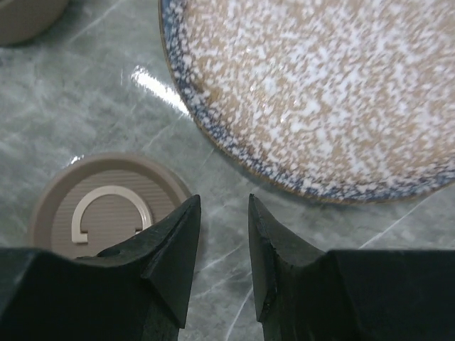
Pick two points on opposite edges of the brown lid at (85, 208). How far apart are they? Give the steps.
Real size ≈ 10.2 cm
Opposite edges: (30, 240), (161, 166)
Size in pixels = sqrt((161 - 30)^2 + (240 - 166)^2) = 150 px
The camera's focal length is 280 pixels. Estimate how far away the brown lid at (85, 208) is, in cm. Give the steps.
Depth = focal length * real size / size in pixels = 280 * 10.2 / 150 = 19.0 cm
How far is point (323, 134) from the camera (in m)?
0.197
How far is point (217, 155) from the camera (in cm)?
20.6
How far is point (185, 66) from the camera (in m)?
0.195
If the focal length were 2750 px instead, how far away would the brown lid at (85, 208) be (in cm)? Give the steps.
Depth = focal length * real size / size in pixels = 2750 * 10.2 / 150 = 187.0 cm
